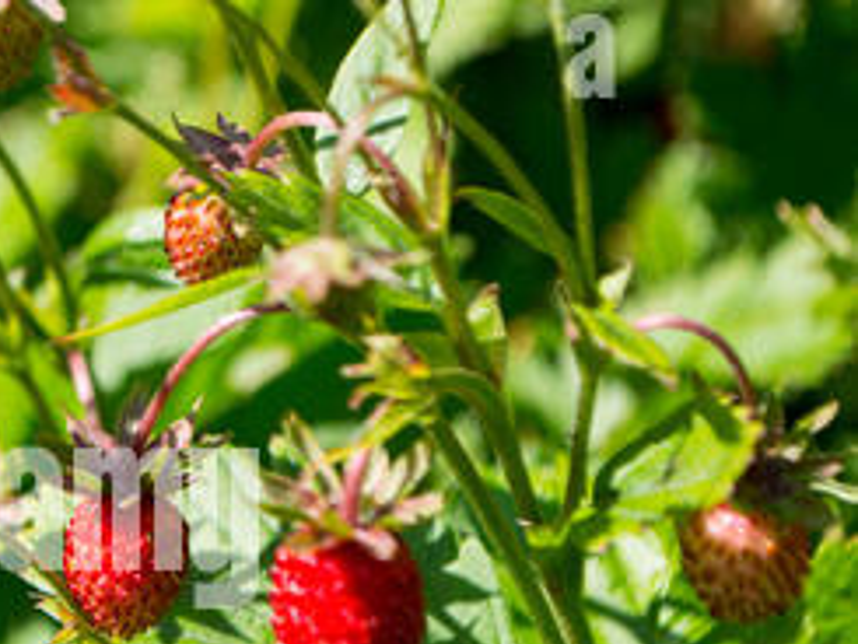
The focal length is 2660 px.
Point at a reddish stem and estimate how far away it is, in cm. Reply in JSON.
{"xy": [194, 358], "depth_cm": 23.4}
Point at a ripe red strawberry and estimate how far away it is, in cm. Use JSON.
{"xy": [348, 621], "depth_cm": 22.1}
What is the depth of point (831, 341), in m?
0.34
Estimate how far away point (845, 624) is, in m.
0.25
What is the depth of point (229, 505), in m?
0.27
